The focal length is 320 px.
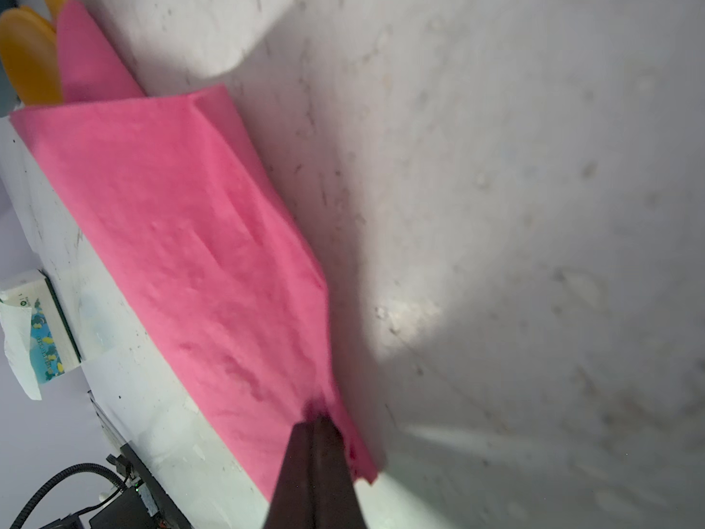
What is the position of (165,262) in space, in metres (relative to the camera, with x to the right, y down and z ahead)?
(-0.056, -0.001, 0.090)

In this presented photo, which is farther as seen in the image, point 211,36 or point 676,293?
point 211,36

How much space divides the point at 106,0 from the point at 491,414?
15.2 cm

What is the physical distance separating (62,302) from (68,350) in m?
0.085

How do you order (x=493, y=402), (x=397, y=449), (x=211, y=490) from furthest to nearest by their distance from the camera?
(x=211, y=490) > (x=397, y=449) > (x=493, y=402)

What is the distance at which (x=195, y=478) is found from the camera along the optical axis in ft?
0.761

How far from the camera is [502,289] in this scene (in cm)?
5.8

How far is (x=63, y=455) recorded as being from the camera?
0.541m

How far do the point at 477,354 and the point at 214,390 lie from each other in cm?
8.5

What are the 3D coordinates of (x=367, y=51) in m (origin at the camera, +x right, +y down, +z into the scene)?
(0.002, -0.034, 0.054)

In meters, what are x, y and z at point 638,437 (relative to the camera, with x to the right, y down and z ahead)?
(0.042, 0.024, 0.055)

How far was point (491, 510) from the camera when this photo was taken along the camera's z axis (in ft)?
0.250

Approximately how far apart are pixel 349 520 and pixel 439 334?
0.120 feet

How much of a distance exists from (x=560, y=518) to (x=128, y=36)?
15.5 centimetres

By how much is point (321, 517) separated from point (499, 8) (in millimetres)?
82

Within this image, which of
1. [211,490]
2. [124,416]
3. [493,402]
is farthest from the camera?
[124,416]

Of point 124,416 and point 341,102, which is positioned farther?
point 124,416

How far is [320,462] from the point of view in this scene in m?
0.076

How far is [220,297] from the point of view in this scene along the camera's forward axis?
9.0cm

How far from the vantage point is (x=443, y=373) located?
71 millimetres

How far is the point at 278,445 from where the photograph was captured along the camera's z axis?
0.351 feet

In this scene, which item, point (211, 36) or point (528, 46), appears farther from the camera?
point (211, 36)

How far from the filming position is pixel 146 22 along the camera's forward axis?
0.272 ft
